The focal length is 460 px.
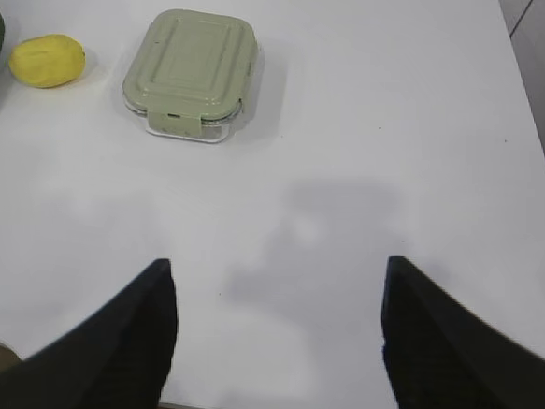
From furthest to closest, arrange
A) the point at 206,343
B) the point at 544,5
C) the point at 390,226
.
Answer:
1. the point at 544,5
2. the point at 390,226
3. the point at 206,343

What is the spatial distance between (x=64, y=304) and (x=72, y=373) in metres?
0.308

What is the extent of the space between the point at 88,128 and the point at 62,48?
8.1 cm

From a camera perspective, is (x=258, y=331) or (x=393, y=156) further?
(x=393, y=156)

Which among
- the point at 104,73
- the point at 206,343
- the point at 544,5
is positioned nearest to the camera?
the point at 206,343

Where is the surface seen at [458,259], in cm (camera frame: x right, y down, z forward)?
(16.0, 4.8, 39.6)

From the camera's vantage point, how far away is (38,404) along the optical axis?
63 millimetres

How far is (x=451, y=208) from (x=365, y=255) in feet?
0.333

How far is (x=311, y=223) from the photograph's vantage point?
0.404 meters

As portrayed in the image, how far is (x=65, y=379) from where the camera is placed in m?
0.070

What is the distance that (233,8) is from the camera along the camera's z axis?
0.560m

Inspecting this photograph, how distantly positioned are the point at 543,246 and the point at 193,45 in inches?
14.45

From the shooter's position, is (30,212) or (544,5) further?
(544,5)

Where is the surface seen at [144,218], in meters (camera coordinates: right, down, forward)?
(-0.109, 0.012, 0.393)

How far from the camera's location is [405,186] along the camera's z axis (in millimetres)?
434

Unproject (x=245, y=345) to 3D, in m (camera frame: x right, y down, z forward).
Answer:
(-0.020, 0.104, 0.343)

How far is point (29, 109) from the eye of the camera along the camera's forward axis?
448mm

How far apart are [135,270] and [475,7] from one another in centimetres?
54.2

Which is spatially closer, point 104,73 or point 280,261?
point 280,261

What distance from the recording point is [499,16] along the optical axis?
1.949ft

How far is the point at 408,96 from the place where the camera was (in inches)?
19.70

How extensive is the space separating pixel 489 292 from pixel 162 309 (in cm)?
34.7

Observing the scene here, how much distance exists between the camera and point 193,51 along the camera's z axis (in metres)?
0.425
